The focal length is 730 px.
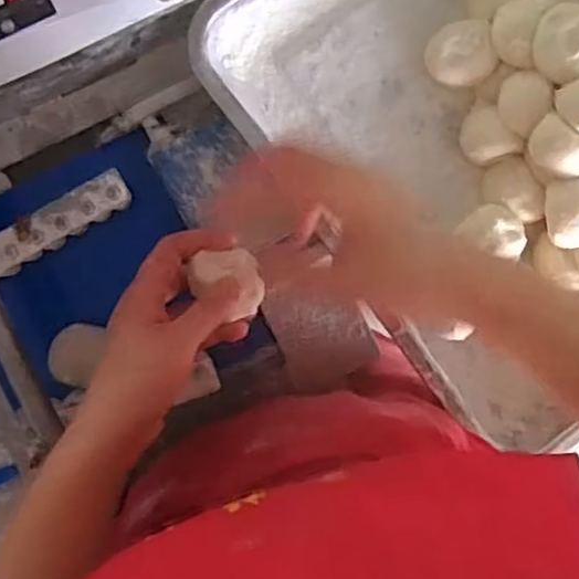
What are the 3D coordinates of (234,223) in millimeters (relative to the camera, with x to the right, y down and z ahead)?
(-42, -51, 541)

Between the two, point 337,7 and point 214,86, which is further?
point 337,7

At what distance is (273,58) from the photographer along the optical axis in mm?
517

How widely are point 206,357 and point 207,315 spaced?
107 mm

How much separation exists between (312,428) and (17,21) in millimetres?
301

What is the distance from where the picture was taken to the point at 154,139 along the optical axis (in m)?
0.534

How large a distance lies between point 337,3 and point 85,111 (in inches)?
8.41

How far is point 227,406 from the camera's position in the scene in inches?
23.29

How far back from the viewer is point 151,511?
43.1 cm

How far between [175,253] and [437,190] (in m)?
0.213

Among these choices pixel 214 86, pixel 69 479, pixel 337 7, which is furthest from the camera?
pixel 337 7

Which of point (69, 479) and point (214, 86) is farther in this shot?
point (214, 86)

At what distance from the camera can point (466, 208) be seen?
548 mm

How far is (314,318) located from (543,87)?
24.3 centimetres

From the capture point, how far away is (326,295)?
1.915ft

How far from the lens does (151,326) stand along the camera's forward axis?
15.86 inches

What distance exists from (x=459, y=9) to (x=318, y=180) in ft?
0.545

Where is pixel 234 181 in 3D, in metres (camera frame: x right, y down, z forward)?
(-0.041, -0.081, 0.533)

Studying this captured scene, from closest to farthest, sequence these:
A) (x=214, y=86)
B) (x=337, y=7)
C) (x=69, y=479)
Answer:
(x=69, y=479), (x=214, y=86), (x=337, y=7)

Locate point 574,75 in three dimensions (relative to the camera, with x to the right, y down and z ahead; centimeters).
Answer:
(18.9, -14.3, 47.8)

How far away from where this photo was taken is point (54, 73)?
0.480 meters

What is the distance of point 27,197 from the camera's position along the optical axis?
2.027 ft
